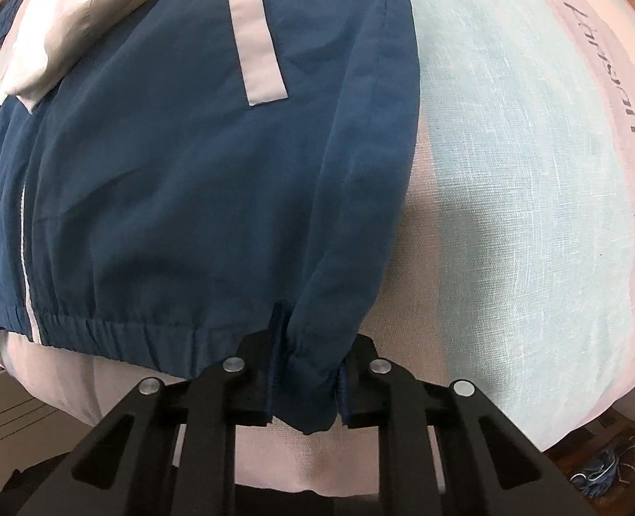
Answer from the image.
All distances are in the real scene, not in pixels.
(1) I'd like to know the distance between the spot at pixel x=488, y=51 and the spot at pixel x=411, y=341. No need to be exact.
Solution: A straight line from the spot at pixel x=488, y=51 to the spot at pixel x=411, y=341 would be 186mm long.
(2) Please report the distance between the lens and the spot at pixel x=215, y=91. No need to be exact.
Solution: The spot at pixel x=215, y=91 appears at a camera distance of 123mm.
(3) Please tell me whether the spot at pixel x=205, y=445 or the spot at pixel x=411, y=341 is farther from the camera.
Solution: Seen from the camera, of the spot at pixel x=205, y=445 and the spot at pixel x=411, y=341 the further one is the spot at pixel x=411, y=341.
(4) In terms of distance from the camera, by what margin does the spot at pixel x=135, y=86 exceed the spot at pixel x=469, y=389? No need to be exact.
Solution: The additional distance from the camera to the spot at pixel x=135, y=86, beyond the spot at pixel x=469, y=389, is 62mm.
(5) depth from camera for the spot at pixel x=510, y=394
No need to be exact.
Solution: By my estimate, the spot at pixel x=510, y=394 is 124mm from the camera.
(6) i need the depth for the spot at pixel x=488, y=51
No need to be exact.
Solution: Relative to the camera, the spot at pixel x=488, y=51 sits at a depth of 114mm.
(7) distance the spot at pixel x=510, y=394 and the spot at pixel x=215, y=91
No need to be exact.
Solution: The spot at pixel x=510, y=394 and the spot at pixel x=215, y=91 are 246mm apart.
